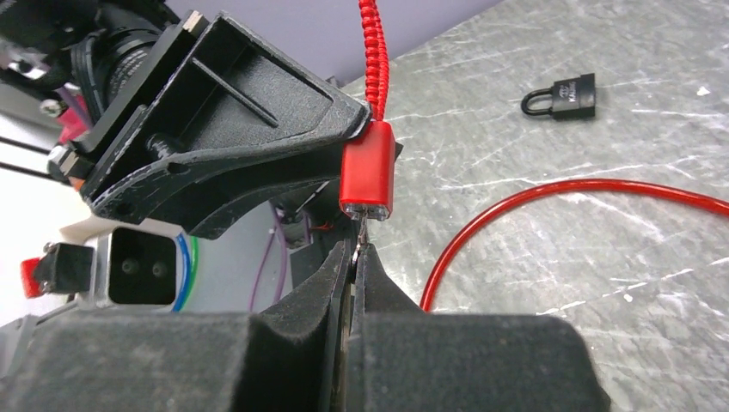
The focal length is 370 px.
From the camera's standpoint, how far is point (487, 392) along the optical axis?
0.03 metres

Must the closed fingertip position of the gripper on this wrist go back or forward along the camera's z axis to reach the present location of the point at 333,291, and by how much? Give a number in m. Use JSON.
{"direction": "back", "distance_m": 0.057}

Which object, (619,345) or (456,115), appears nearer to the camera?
(619,345)

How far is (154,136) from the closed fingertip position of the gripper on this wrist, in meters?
0.10

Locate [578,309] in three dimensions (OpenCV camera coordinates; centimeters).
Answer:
(21.1, 10.7, 37.7)

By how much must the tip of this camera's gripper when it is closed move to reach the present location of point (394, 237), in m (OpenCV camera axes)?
(0.037, 0.027, 0.365)

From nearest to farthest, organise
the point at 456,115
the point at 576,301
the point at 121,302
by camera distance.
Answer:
1. the point at 121,302
2. the point at 576,301
3. the point at 456,115

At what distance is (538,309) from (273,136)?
35.7 centimetres

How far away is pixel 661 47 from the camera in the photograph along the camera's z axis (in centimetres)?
46.6

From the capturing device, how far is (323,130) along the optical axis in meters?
0.13

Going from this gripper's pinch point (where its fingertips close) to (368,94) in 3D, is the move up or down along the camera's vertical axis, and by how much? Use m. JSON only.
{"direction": "up", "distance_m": 0.058}

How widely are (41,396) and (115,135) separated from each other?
0.541 feet

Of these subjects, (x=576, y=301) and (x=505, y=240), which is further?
(x=505, y=240)

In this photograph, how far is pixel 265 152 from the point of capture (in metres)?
0.14

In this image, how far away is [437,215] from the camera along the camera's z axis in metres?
0.50

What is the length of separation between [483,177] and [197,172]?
1.337 feet

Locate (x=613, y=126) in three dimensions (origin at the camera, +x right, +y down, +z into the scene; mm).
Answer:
(293, -94, 447)

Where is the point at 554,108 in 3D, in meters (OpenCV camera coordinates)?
(0.233, -0.122, 0.472)

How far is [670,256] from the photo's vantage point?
0.36 metres

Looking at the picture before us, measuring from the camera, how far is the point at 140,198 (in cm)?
15.8

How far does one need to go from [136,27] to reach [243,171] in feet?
0.35

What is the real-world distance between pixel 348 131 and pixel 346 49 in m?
0.62

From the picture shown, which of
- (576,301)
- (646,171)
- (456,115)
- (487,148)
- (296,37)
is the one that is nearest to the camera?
(576,301)

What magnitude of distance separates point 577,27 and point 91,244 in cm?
62.8

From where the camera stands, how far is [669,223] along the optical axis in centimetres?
37.5

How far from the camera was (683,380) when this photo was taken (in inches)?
12.51

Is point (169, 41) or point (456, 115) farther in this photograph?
point (456, 115)
